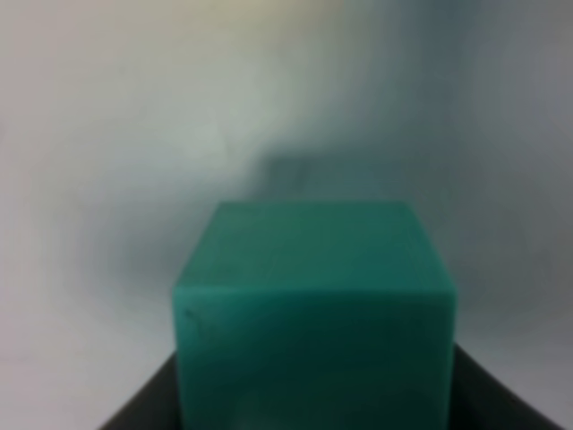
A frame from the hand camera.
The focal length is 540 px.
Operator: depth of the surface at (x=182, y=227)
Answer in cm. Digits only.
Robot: 15.8
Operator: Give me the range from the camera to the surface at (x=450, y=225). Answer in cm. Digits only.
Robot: 15.0
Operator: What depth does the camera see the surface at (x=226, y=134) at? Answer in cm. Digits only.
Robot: 15.0
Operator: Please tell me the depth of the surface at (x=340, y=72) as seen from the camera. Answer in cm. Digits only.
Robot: 14.4
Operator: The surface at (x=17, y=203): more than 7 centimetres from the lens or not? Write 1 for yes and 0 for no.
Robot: 1
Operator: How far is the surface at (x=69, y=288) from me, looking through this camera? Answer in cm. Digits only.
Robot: 16.6
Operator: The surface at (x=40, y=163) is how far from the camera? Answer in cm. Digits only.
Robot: 15.8
